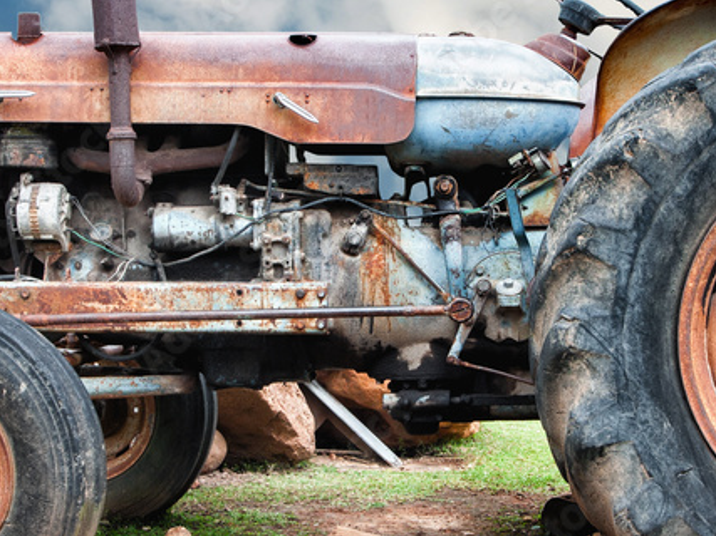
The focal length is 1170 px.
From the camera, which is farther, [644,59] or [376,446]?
[376,446]

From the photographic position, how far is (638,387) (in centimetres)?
311

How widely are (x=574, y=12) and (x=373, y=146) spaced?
3.51 feet

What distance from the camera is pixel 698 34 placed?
12.7 ft

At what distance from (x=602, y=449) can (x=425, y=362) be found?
51.8 inches

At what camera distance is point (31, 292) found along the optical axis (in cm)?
408

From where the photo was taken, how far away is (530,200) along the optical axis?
4309 millimetres

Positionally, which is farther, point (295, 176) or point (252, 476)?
point (252, 476)

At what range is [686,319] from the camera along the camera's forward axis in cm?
318

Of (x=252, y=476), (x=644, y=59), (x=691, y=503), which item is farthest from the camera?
(x=252, y=476)

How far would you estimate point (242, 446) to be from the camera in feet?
25.0

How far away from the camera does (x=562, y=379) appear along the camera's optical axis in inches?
123

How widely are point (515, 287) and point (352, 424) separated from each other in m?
1.21

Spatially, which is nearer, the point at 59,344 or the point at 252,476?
the point at 59,344

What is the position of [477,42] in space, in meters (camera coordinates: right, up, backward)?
(0.44, 0.84, -4.36)

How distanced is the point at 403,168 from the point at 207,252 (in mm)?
793

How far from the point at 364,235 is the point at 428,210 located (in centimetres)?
27

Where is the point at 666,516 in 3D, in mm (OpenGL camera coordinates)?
(808, -652, -3036)

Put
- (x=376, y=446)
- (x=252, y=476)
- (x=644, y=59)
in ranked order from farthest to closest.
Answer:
(x=252, y=476), (x=376, y=446), (x=644, y=59)

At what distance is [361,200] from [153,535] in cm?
180

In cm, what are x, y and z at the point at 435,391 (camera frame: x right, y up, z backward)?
(28, -45, -430)

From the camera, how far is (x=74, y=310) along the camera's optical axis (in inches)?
161

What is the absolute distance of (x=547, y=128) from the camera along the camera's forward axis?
4278mm
